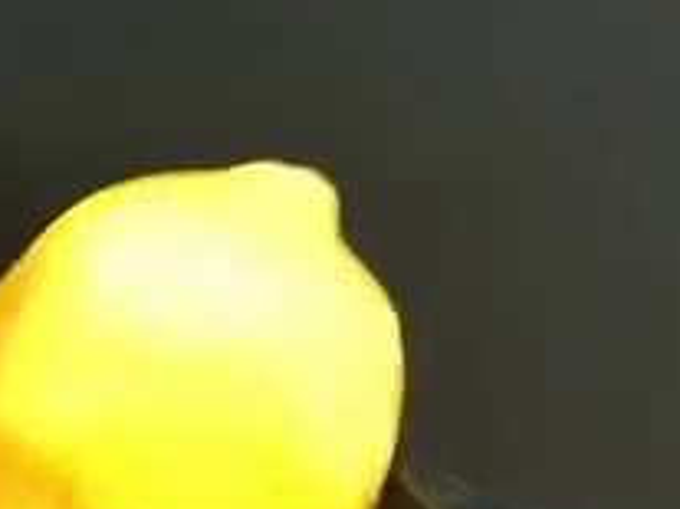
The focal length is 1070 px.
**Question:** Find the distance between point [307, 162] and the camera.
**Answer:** 6.0 in.

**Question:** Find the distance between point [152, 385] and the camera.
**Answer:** 4.0 in.

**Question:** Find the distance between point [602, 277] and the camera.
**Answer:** 6.5 in.

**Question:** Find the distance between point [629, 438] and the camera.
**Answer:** 6.6 in.

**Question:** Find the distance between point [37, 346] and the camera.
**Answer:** 4.1 in.

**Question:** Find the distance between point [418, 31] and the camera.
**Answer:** 6.1 in.

